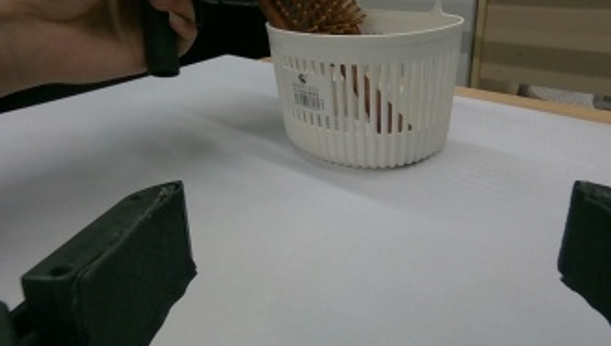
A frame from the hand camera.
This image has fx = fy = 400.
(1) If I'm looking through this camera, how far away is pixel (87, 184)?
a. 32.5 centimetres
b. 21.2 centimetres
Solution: a
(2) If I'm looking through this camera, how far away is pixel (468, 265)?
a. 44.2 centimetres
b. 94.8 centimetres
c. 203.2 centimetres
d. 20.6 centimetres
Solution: d
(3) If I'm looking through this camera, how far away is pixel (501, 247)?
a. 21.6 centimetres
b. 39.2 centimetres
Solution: a
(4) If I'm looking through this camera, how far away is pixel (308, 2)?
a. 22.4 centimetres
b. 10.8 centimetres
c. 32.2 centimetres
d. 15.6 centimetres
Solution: c
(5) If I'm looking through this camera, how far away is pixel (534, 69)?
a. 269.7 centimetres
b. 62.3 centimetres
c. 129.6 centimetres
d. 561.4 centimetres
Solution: c
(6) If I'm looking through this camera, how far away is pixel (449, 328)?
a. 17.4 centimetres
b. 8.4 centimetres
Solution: a
